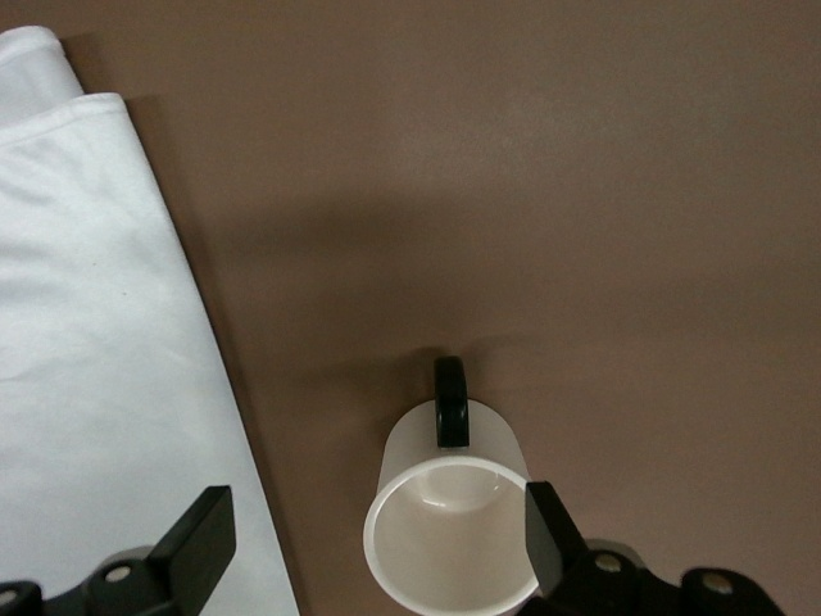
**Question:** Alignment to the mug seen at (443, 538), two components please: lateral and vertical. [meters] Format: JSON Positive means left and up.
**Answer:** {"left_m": -0.031, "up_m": -0.103}

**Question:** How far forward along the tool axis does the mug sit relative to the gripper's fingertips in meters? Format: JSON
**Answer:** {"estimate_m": 0.141}

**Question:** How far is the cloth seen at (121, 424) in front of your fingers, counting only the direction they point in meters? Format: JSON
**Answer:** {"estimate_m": 0.164}

